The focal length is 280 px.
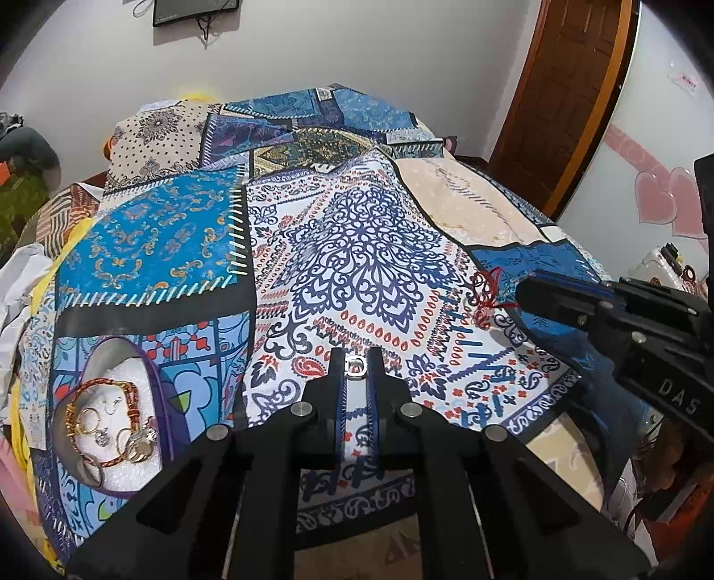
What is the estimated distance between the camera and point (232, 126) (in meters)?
0.47

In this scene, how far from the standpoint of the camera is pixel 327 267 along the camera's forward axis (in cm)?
16.0

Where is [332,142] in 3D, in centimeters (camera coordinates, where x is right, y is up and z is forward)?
(-4.4, 24.8, 42.1)

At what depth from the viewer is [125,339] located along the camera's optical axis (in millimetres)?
118

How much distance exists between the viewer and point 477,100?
149.4 centimetres

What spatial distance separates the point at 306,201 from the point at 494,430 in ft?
0.81

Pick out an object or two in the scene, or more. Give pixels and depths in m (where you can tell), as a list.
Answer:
- purple heart-shaped box (125, 416)
- small silver ring (356, 366)
- patchwork bedspread (357, 250): 0.170 m
- wooden door (567, 89)

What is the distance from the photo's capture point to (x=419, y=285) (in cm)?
16.3

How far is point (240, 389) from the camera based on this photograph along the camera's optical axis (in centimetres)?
11.9

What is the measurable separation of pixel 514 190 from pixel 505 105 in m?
0.70

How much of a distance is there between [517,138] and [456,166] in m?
1.80

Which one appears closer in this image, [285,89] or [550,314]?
[550,314]

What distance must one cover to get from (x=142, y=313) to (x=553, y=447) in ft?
0.91

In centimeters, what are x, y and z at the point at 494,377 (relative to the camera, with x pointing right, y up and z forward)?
(7.2, -4.8, 12.6)

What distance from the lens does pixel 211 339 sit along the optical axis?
0.17 m

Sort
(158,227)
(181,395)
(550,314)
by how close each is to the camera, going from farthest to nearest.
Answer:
(158,227) → (181,395) → (550,314)

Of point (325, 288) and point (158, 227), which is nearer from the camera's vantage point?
point (325, 288)

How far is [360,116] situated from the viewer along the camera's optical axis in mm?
583
